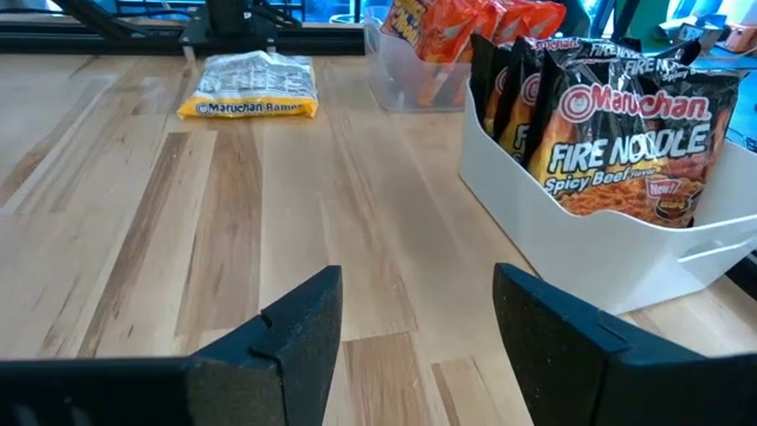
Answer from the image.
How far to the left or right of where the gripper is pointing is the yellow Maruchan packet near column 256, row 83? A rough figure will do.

0.15 metres left

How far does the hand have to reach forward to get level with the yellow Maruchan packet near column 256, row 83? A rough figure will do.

0.32 metres

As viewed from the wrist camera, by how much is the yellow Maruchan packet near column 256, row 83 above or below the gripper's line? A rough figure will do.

0.04 metres up

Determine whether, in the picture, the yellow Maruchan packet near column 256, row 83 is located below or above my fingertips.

above

